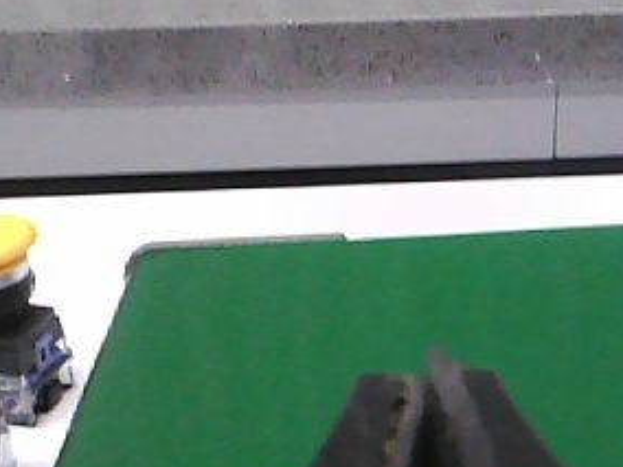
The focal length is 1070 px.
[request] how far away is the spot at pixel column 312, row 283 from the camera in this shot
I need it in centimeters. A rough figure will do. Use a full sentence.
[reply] The spot at pixel column 312, row 283 has a depth from the camera of 37 cm.
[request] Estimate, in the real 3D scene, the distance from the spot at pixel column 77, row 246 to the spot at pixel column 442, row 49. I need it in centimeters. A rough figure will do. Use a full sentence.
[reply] The Euclidean distance from the spot at pixel column 77, row 246 to the spot at pixel column 442, row 49 measures 21 cm.
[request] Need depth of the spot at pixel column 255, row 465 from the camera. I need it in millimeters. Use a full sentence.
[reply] Measured from the camera, the spot at pixel column 255, row 465 is 293 mm away.
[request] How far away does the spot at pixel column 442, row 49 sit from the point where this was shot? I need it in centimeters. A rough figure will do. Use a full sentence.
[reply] The distance from the camera to the spot at pixel column 442, row 49 is 55 cm.
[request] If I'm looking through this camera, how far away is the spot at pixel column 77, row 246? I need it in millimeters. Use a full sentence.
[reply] From the lens, the spot at pixel column 77, row 246 is about 554 mm away.
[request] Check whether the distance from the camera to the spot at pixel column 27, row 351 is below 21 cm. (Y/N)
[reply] N
